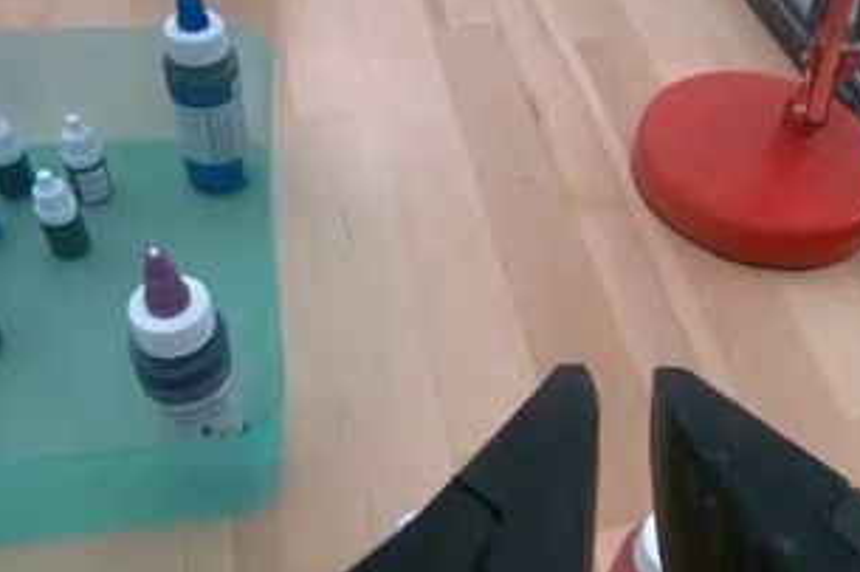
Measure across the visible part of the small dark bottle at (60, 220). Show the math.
True span: about 4.5 cm
Opposite edges: (40, 170), (75, 256)
Apparent span = sqrt((75 - 40)^2 + (256 - 170)^2) = 93 px
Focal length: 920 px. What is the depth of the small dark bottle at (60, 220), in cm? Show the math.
Distance from the camera = focal length * true span / apparent span = 920 * 4.5 / 93 = 44.5 cm
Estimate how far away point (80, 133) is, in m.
0.445
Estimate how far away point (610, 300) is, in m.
0.466
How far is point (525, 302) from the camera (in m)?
0.458
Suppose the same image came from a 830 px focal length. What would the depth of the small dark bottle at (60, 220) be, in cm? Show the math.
Distance from the camera = focal length * true span / apparent span = 830 * 4.5 / 93 = 40.2 cm
